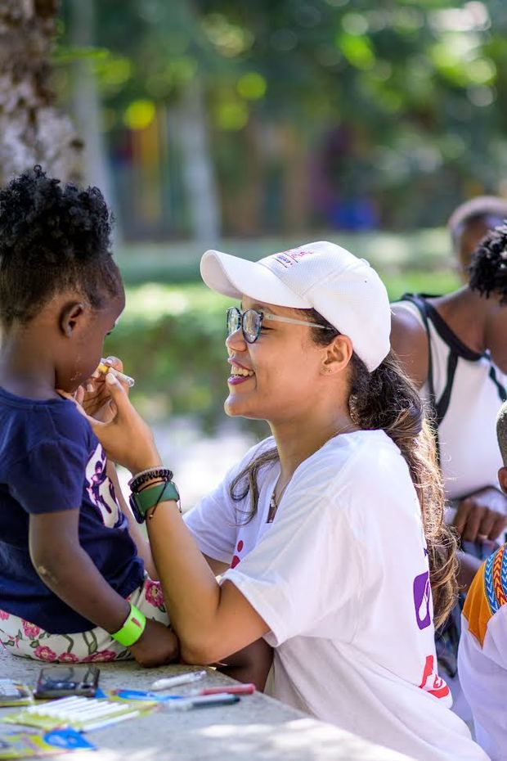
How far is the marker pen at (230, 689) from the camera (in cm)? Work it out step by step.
Edge pixels: (200, 690), (255, 690)
Real size parallel to the image plane ≈ 11.8 cm
Apparent size = 255 - 200 = 55 px
Focal length ≈ 2280 px
Distance = focal length · real size / apparent size = 2280 · 11.8 / 55 = 489.2 cm
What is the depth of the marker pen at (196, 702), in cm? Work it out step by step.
Edge pixels: (163, 706), (240, 697)
Real size parallel to the image plane ≈ 15.8 cm
Apparent size = √((240 - 163)² + (706 - 697)²) = 78 px
Distance = focal length · real size / apparent size = 2280 · 15.8 / 78 = 461.8 cm
